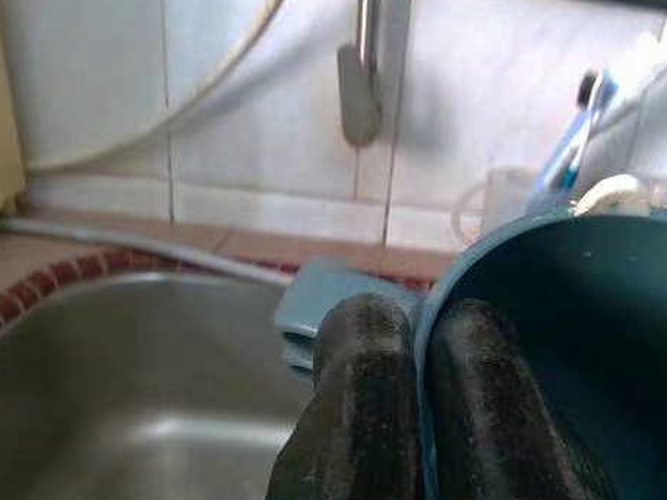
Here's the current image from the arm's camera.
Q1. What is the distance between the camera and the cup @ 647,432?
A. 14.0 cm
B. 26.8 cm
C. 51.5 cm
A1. A. 14.0 cm

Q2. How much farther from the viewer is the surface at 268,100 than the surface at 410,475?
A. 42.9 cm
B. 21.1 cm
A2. A. 42.9 cm

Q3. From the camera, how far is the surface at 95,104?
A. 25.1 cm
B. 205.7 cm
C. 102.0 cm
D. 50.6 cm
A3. D. 50.6 cm

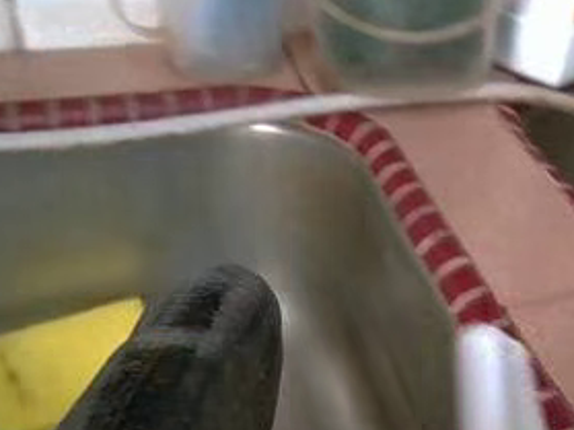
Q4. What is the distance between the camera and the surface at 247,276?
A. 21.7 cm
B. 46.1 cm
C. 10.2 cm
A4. C. 10.2 cm

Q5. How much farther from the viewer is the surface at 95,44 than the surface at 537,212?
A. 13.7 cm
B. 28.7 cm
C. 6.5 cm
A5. A. 13.7 cm

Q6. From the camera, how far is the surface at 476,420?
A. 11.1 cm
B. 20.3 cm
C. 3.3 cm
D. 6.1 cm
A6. A. 11.1 cm

